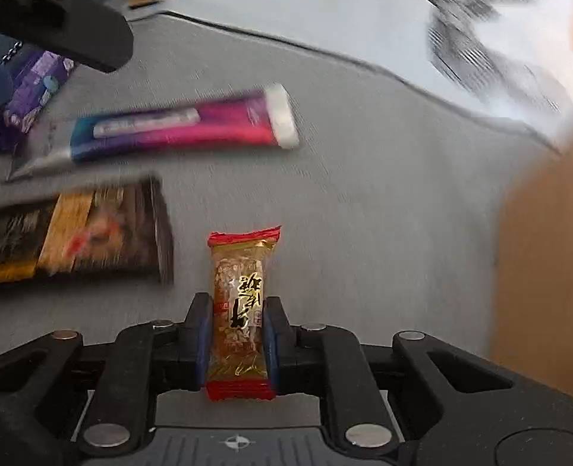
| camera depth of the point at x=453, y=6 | 31 cm |
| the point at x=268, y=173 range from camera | 21 cm |
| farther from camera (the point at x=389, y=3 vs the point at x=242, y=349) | the point at x=389, y=3 |
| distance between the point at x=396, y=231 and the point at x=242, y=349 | 11 cm |
